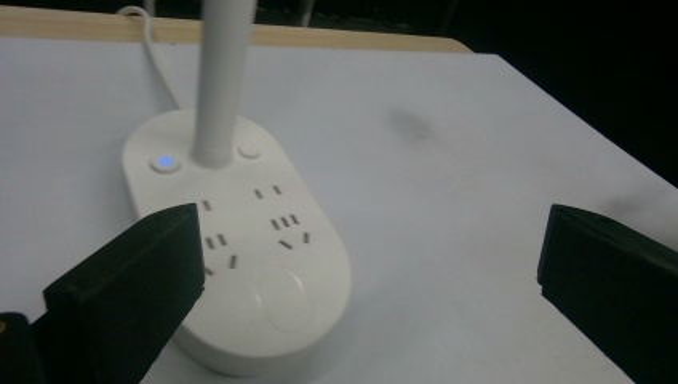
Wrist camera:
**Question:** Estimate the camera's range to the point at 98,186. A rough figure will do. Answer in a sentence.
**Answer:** The distance between the camera and the point at 98,186 comes out to 22 cm.

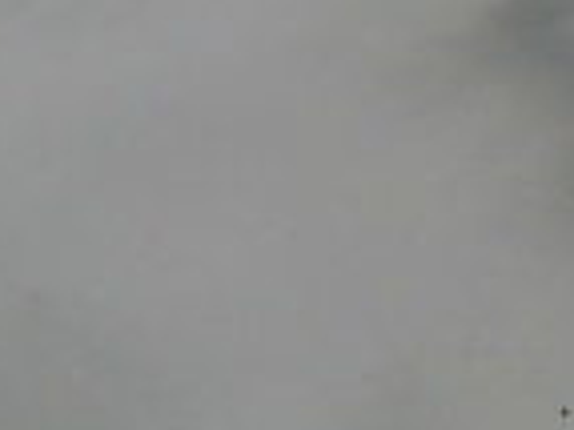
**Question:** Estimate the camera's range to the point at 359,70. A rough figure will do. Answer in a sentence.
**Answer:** The distance between the camera and the point at 359,70 comes out to 31 cm.

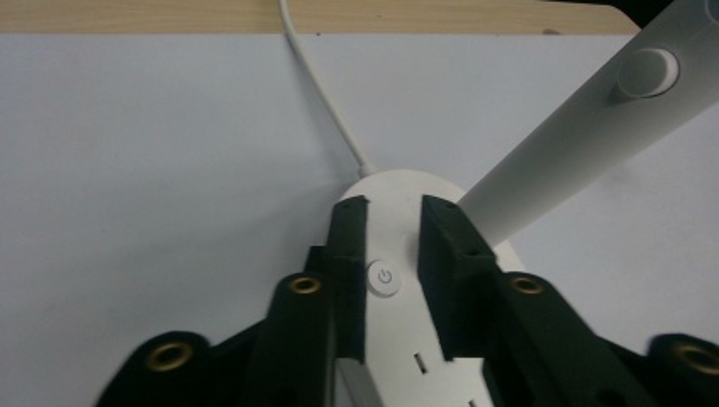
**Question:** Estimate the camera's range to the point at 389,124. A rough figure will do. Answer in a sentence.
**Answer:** The distance between the camera and the point at 389,124 comes out to 25 cm.

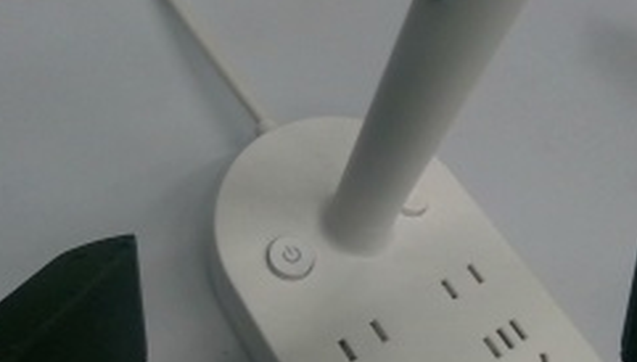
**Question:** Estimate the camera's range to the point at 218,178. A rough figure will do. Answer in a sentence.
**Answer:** The distance between the camera and the point at 218,178 comes out to 24 cm.

